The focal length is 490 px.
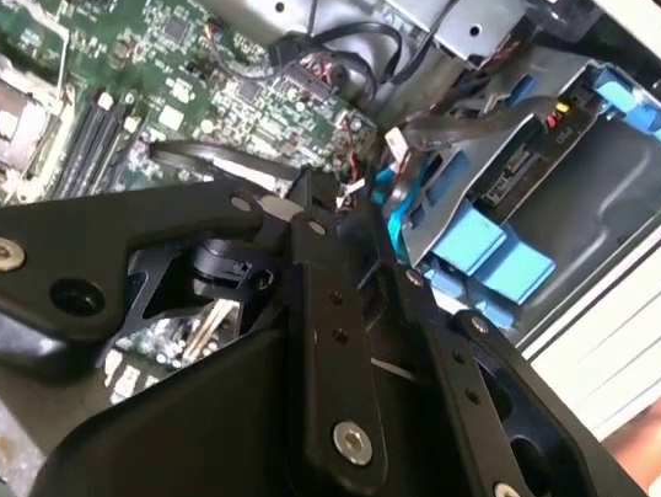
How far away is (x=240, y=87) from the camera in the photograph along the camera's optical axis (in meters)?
0.316

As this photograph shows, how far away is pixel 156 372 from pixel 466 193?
0.326 meters

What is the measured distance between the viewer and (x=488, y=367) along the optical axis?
107mm

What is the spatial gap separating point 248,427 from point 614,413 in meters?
0.532

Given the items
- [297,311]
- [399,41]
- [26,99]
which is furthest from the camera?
[26,99]

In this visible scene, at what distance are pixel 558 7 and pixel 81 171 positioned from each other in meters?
0.307

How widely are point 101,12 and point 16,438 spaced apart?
0.309m

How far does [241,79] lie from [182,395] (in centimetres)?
28.2

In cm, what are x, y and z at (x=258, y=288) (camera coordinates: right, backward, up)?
(-1.6, -10.9, -0.9)

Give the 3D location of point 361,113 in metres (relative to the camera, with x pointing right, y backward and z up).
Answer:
(0.021, -0.327, 0.091)

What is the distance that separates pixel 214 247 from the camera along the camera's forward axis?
0.099 metres

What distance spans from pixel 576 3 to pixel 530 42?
4.7 cm

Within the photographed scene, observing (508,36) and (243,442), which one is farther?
(508,36)

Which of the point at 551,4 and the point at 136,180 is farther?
the point at 136,180

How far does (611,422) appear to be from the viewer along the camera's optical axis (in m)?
0.495

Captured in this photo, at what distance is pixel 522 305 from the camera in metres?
0.252

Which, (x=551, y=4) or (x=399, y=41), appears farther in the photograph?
(x=399, y=41)

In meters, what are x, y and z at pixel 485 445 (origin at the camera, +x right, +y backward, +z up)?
(0.023, -0.074, -0.029)

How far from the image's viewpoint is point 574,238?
245mm

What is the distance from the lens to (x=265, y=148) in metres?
0.336

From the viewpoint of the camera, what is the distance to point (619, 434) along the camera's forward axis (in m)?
0.661

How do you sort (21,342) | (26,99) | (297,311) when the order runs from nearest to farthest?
(21,342)
(297,311)
(26,99)

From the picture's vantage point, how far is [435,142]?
166mm
